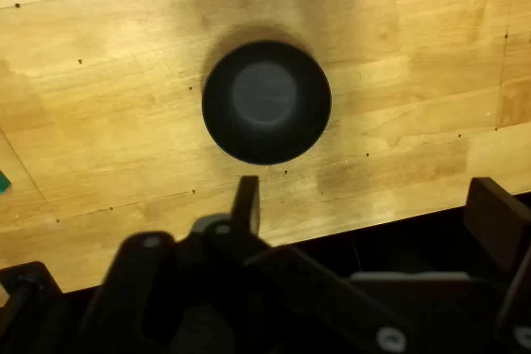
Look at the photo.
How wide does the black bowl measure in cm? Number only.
17.0
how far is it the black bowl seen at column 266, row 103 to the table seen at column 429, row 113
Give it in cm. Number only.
25.2
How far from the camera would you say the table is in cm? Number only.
58.8
